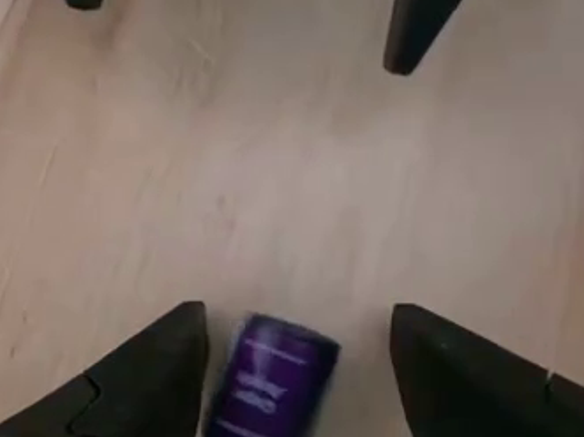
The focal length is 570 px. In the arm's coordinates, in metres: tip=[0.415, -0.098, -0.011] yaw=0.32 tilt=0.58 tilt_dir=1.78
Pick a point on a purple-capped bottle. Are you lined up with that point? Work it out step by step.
Purple-capped bottle: at (270, 397)
Going straight down, the gripper lands at: (301, 333)
Error right in the image ≈ -0.008 m
Error up in the image ≈ -0.011 m
Image right, in the arm's axes = (cos(yaw), sin(yaw)) = (cos(0.32), sin(0.32)) = (0.949, 0.315)
Image up, in the arm's axes = (-sin(yaw), cos(yaw)) = (-0.315, 0.949)
Move = error right * image right + error up * image up = -0.008 * (0.949, 0.315) + (-0.011) * (-0.315, 0.949) = (-0.004, -0.013) m
Goal = tip + move = (0.415, -0.098) + (-0.004, -0.013) = (0.411, -0.111) m
Distance to move = sqrt((-0.004)^2 + (-0.013)^2) = 0.014 m
Lined up (within 0.02 m)? 0.014 < 0.02, so yes
